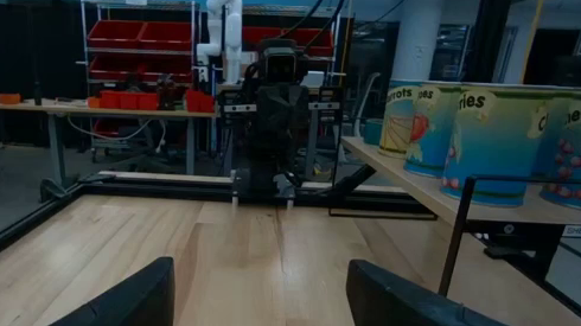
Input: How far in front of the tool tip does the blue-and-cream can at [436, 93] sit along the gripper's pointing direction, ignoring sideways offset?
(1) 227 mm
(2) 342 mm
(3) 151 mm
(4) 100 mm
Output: 2
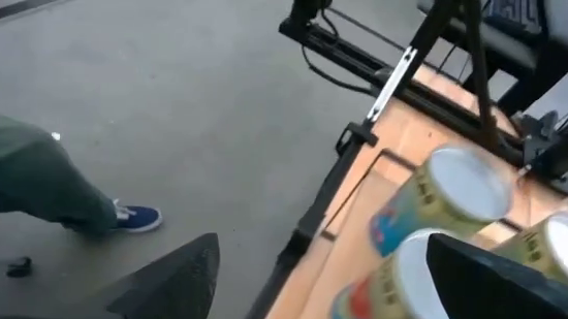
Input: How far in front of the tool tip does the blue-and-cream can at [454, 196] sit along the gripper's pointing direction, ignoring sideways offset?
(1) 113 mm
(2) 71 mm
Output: 1
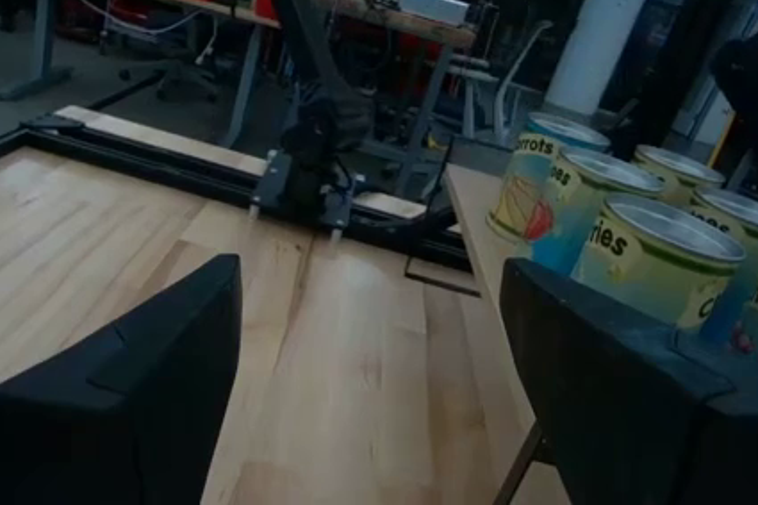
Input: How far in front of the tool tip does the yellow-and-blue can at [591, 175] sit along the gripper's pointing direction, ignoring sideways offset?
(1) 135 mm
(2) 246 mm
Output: 2
